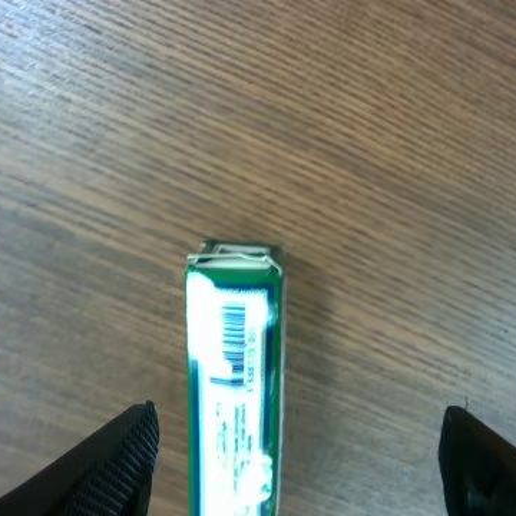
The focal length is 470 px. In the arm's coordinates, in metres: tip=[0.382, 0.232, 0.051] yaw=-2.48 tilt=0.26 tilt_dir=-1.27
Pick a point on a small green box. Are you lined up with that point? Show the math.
Small green box: pixel (234, 274)
Spot straight below the gripper: (288, 370)
Error right in the image ≈ -0.013 m
Error up in the image ≈ 0.026 m
Image right, in the arm's axes = (cos(yaw), sin(yaw)) = (cos(-2.48), sin(-2.48)) = (-0.789, -0.614)
Image up, in the arm's axes = (-sin(yaw), cos(yaw)) = (0.614, -0.789)
Move = error right × image right + error up × image up = -0.013 × (-0.789, -0.614) + 0.026 × (0.614, -0.789) = (0.026, -0.013) m
Goal = tip + move = (0.382, 0.232) + (0.026, -0.013) = (0.408, 0.219) m
Distance to move = √(0.026² + (-0.013)²) = 0.029 m
Lined up (within 0.02 m)? 0.029 ≥ 0.02, so no
